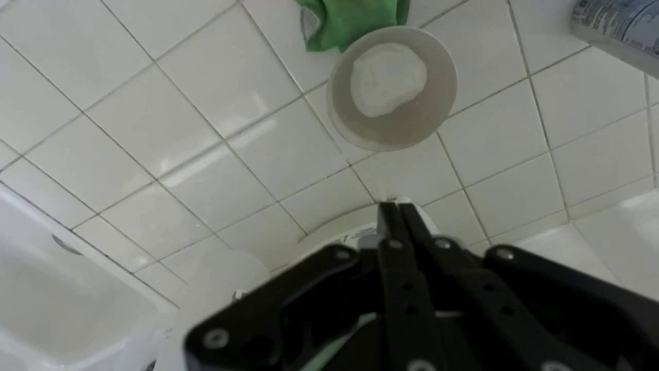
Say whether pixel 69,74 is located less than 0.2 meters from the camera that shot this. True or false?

False.

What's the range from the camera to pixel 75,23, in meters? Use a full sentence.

In camera coordinates, pixel 75,23 has a depth of 0.373 meters.

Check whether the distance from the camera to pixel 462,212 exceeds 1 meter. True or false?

False.

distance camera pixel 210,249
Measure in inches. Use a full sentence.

Measured from the camera, pixel 210,249 is 22.3 inches away.

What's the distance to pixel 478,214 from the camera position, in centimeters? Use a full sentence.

In this image, the depth of pixel 478,214 is roughly 53.0 centimeters.

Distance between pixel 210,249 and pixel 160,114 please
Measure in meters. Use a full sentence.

The distance of pixel 210,249 from pixel 160,114 is about 0.223 meters.

